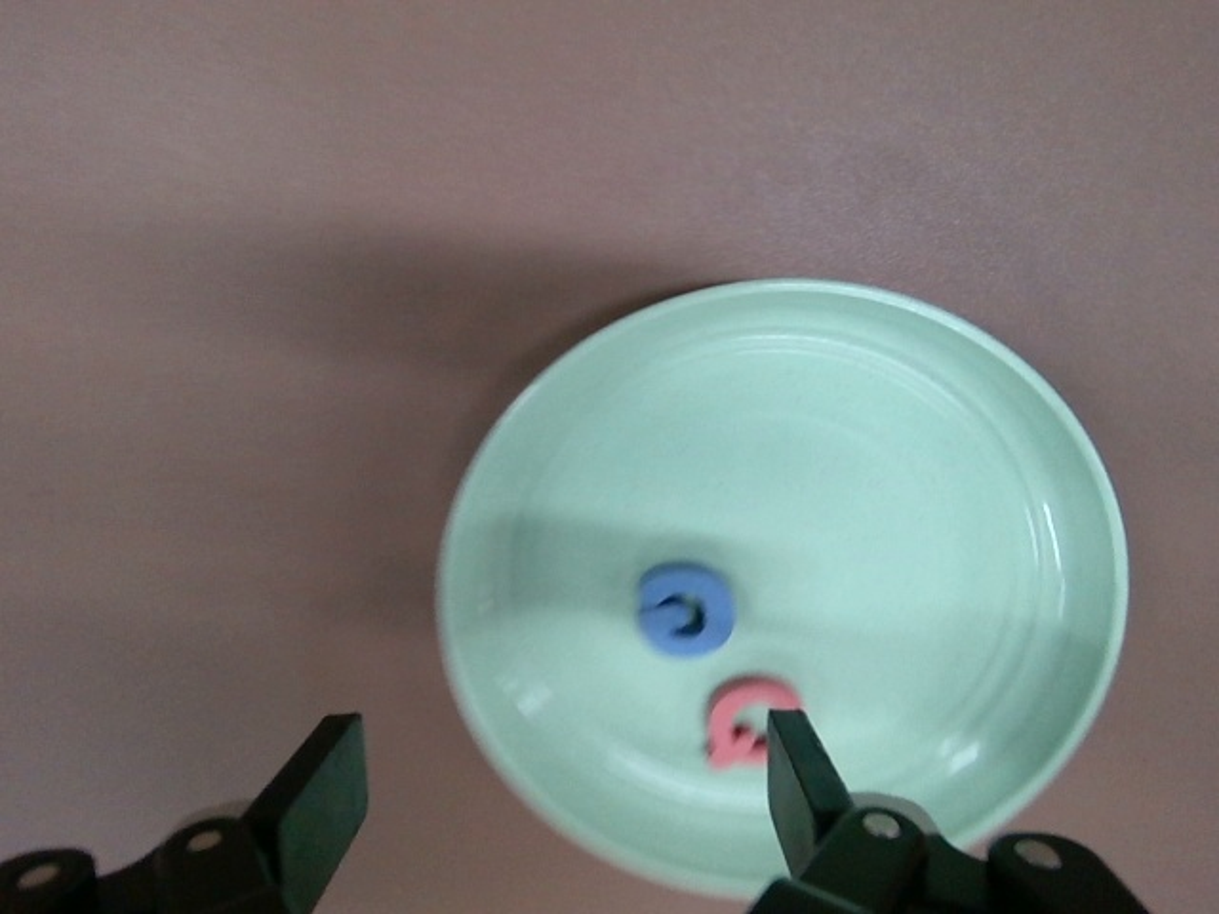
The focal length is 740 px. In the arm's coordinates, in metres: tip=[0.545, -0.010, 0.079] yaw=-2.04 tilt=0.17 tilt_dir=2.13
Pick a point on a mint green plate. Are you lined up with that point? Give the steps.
Mint green plate: pixel (993, 417)
Going straight down, the gripper lands at: (598, 582)
Error right in the image ≈ 0.115 m
Error up in the image ≈ 0.056 m
Image right, in the arm's axes = (cos(yaw), sin(yaw)) = (cos(-2.04), sin(-2.04)) = (-0.452, -0.892)
Image up, in the arm's axes = (-sin(yaw), cos(yaw)) = (0.892, -0.452)
Move = error right · image right + error up · image up = 0.115 · (-0.452, -0.892) + 0.056 · (0.892, -0.452) = (-0.002, -0.128) m
Goal = tip + move = (0.545, -0.010) + (-0.002, -0.128) = (0.543, -0.138) m
Distance to move = √((-0.002)² + (-0.128)²) = 0.128 m
Lined up (within 0.02 m)? 0.128 ≥ 0.02, so no
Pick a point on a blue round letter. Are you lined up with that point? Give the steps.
Blue round letter: pixel (682, 608)
Going straight down, the gripper lands at: (598, 582)
Error right in the image ≈ 0.027 m
Error up in the image ≈ -0.007 m
Image right, in the arm's axes = (cos(yaw), sin(yaw)) = (cos(-2.04), sin(-2.04)) = (-0.452, -0.892)
Image up, in the arm's axes = (-sin(yaw), cos(yaw)) = (0.892, -0.452)
Move = error right · image right + error up · image up = 0.027 · (-0.452, -0.892) + (-0.007) · (0.892, -0.452) = (-0.018, -0.021) m
Goal = tip + move = (0.545, -0.010) + (-0.018, -0.021) = (0.527, -0.031) m
Distance to move = √((-0.018)² + (-0.021)²) = 0.028 m
Lined up (within 0.02 m)? 0.028 ≥ 0.02, so no
